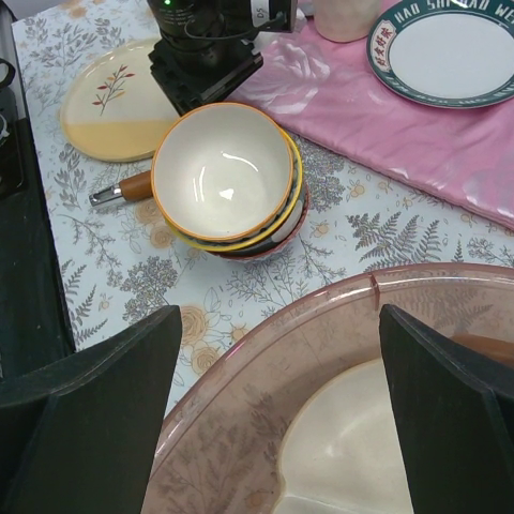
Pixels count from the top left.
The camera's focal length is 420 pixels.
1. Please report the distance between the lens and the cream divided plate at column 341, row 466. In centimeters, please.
29.9
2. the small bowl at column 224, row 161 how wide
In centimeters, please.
11.1
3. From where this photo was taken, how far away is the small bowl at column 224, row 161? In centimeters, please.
35.3
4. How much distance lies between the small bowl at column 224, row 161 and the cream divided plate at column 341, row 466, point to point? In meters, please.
0.253
